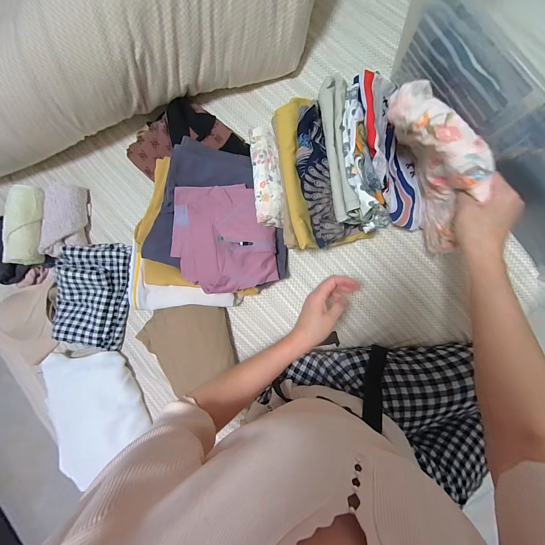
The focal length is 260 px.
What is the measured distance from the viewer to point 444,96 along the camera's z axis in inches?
17.12

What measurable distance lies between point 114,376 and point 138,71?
625mm

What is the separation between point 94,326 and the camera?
1.926ft

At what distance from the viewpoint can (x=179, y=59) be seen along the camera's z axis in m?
0.482

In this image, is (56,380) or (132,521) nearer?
(132,521)

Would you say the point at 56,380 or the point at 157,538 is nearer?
the point at 157,538

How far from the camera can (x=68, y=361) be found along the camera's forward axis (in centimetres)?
59.8

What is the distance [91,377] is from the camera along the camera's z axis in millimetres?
589

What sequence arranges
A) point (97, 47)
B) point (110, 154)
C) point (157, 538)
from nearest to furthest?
1. point (157, 538)
2. point (97, 47)
3. point (110, 154)

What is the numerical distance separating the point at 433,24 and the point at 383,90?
0.100 metres

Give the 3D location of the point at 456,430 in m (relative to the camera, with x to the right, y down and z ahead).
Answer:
(0.380, 0.326, 0.546)

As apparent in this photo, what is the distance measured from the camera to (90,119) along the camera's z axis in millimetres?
533

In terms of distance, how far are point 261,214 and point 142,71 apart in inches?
13.36

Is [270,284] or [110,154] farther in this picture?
[110,154]

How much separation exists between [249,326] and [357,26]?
0.677 m

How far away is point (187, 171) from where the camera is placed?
0.528m

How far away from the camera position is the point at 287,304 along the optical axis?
57.8 centimetres

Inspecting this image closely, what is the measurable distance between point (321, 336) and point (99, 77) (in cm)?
59.2

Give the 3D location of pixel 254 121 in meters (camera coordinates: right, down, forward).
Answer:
(-0.041, -0.339, 0.590)

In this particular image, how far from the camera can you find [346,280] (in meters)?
0.425

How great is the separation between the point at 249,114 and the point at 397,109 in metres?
0.353

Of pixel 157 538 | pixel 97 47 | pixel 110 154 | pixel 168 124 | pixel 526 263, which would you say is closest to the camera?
pixel 157 538

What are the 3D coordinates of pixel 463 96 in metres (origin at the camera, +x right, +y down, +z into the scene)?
(0.297, -0.273, 0.411)
